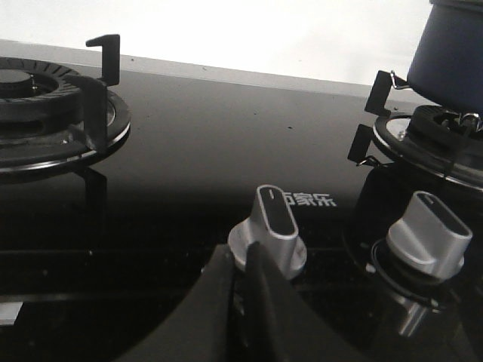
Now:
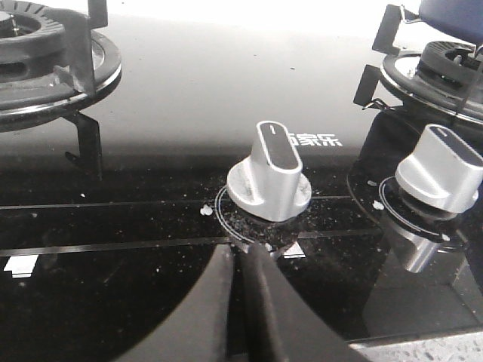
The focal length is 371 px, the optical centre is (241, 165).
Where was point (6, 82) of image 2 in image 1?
[22, 138]
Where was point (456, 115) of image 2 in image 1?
[445, 177]
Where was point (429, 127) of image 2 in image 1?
[416, 194]
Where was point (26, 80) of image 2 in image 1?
[42, 136]
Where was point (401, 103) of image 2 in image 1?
[393, 162]
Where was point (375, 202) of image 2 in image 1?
[367, 265]
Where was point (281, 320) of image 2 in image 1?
on the gripper
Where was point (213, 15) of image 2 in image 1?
[217, 73]
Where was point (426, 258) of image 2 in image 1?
[416, 322]
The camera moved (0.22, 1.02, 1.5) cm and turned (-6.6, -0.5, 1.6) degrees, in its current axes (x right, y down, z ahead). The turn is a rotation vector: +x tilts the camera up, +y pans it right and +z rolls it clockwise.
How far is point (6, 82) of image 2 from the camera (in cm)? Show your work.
Same point in image 1: (22, 138)
Lens distortion: small
With the camera's turn undone = (22, 138) rotated by (6.6, 0.5, -1.6) degrees = (22, 101)
Shift in y = 101 - 82 = 19 px
Pixels from centre = 101 - 165 = -64 px
Depth = (focal length × move down - pixels from centre × move ahead) / shift = (371 × 1.02 - (-64) × 1.5) / 19 = (378.42 - (-96)) / 19 = 474.42 / 19 = 25.0 cm
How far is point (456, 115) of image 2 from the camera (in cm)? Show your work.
Same point in image 1: (445, 177)
Lens distortion: small
With the camera's turn undone = (445, 177) rotated by (6.6, 0.5, -1.6) degrees = (450, 128)
Shift in y = 128 - 115 = 13 px
Pixels from centre = 128 - 165 = -37 px
Depth = (focal length × move down - pixels from centre × move ahead) / shift = (371 × 1.02 - (-37) × 1.5) / 13 = (378.42 - (-55.5)) / 13 = 433.92 / 13 = 33.4 cm
